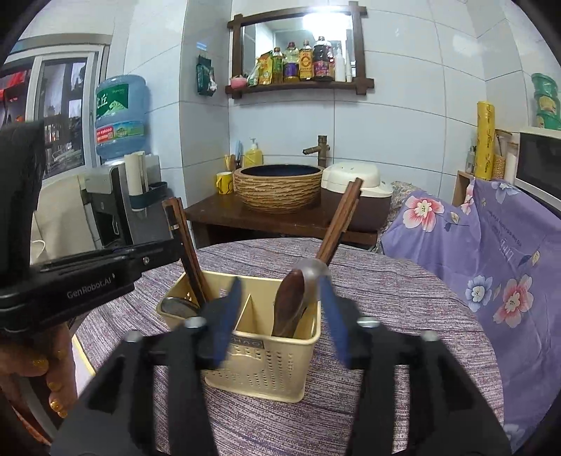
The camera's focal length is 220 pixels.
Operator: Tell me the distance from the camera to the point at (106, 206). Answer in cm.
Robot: 72
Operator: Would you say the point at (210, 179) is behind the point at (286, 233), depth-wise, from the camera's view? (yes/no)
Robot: Yes.
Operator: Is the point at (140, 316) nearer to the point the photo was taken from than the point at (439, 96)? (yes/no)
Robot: Yes.
